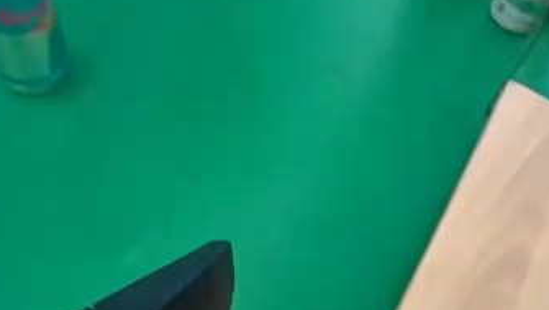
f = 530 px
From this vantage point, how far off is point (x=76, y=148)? Approximately 0.420 metres.
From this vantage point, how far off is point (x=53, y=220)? Approximately 0.385 metres.
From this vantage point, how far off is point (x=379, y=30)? Approximately 0.554 metres.
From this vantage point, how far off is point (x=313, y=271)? Approximately 0.386 metres.
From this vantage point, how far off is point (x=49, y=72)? Approximately 0.433 metres.
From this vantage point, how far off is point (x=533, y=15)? Approximately 0.562 metres.
